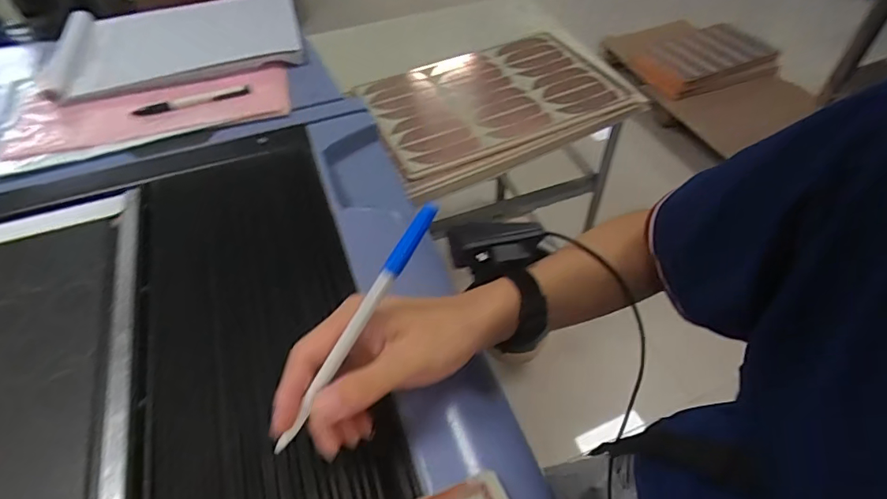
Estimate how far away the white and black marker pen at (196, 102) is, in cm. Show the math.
Edges: (130, 114), (249, 88)
Physical size across the line of sight ~ 14.1 cm
Apparent size = sqrt((249 - 130)**2 + (114 - 88)**2) = 122 px
Focal length ~ 490 px
Depth = focal length * physical size / apparent size = 490 * 14.1 / 122 = 56.6 cm
